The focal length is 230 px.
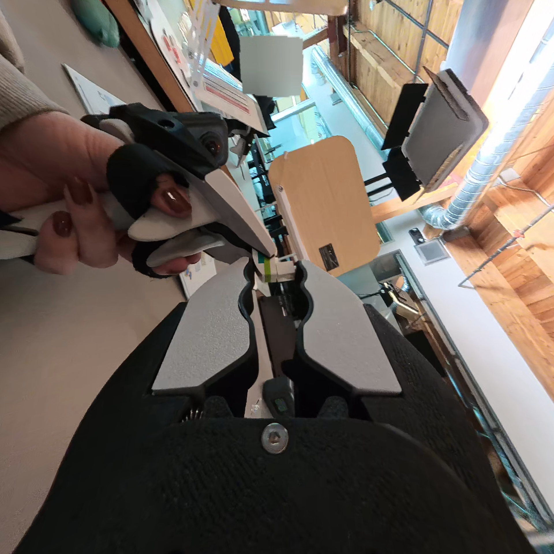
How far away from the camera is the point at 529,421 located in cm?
284.2

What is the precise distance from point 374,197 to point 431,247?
1292 millimetres

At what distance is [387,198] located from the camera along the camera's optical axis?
3.97m

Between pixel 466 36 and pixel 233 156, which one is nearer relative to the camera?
pixel 233 156

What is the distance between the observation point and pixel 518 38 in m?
1.71

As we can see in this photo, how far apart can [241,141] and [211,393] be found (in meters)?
0.82

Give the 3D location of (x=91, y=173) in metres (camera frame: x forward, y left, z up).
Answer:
(0.124, 0.100, 0.055)

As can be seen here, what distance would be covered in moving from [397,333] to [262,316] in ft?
2.17

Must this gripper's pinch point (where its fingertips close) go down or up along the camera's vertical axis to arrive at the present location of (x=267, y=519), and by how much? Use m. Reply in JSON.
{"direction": "down", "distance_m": 0.049}

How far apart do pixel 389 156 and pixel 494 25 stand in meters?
2.06

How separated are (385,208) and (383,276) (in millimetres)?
1639

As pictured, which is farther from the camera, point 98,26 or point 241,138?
point 241,138

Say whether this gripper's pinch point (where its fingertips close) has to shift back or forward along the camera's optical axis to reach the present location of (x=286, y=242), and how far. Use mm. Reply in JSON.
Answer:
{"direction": "forward", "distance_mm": 2140}

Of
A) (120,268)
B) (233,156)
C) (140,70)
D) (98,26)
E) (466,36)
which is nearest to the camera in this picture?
(120,268)

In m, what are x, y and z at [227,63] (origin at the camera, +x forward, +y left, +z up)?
(1.372, 0.290, 1.259)

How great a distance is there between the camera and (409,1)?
10.868 feet

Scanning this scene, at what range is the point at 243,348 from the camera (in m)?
0.07

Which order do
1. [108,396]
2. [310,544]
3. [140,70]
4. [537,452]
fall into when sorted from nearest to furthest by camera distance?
1. [310,544]
2. [108,396]
3. [140,70]
4. [537,452]

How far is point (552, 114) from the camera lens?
2182 millimetres

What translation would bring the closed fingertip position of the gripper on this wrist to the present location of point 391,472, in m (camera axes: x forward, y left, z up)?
(-0.100, -0.023, -0.046)

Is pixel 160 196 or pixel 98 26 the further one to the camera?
pixel 98 26

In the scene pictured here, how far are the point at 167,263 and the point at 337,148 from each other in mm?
590

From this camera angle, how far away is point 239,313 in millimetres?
89

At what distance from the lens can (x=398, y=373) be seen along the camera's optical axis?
6.7cm

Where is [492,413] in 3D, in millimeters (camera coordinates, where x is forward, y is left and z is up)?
(2975, -2764, -1749)

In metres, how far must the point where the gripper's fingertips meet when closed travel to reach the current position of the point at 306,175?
0.51

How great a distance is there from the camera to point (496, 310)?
3302 mm
